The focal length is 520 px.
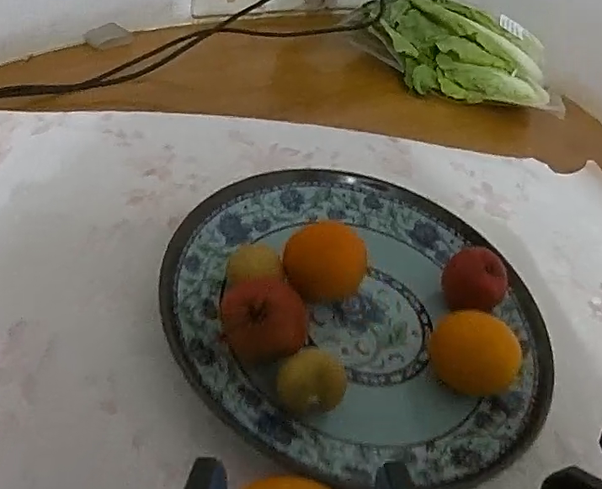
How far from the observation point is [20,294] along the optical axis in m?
0.196

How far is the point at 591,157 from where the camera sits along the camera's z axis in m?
0.479

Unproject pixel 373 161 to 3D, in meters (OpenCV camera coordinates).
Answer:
(0.047, -0.056, 0.336)

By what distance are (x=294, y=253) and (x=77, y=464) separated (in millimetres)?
113

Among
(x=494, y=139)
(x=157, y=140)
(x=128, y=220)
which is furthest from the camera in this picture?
(x=494, y=139)

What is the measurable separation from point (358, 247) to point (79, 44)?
13.60 inches

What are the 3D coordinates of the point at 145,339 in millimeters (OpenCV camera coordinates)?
(-61, 36, 194)

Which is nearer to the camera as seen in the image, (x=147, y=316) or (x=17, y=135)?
(x=147, y=316)

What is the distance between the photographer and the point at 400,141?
367 millimetres

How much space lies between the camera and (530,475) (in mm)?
185

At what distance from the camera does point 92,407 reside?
167 millimetres

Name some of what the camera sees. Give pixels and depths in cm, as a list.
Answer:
- patterned plate (485, 465): 16.7 cm

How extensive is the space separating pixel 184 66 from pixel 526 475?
0.371 metres

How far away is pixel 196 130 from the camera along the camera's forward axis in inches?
12.69

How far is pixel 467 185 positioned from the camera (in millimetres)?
342

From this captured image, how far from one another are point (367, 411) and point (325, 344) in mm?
34

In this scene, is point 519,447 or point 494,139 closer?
point 519,447

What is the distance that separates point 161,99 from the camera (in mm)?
351
